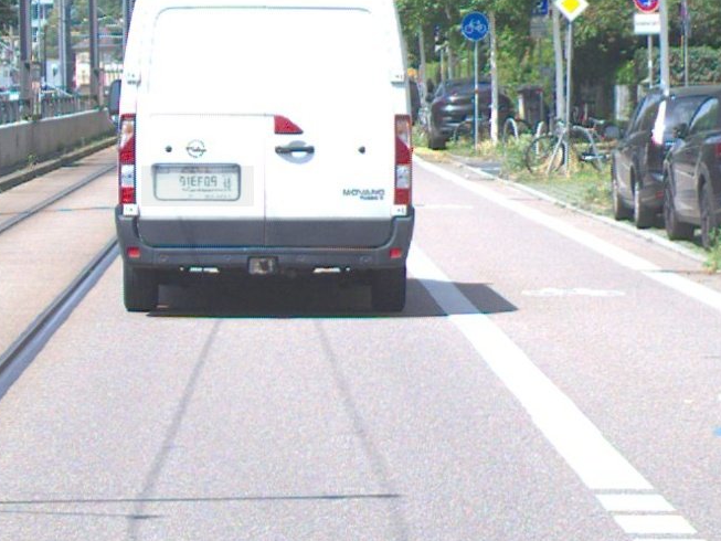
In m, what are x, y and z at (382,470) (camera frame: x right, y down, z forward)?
(0.09, 0.83, 15.86)

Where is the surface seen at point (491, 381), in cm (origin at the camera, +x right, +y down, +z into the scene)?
(71, 59, 2041)

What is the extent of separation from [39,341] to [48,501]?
9318mm

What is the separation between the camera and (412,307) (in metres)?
25.7

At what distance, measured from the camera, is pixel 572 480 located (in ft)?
50.7

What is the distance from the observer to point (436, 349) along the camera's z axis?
23.1 metres

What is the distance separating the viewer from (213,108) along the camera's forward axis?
25061 millimetres

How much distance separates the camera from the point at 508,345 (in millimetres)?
23606

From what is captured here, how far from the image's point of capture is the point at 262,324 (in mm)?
25427

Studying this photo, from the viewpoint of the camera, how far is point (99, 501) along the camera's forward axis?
1464 centimetres

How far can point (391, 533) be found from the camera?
13.6 metres

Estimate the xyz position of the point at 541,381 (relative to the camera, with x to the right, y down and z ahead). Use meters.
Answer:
(0.98, 0.59, 20.41)

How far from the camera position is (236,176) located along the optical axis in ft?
82.1
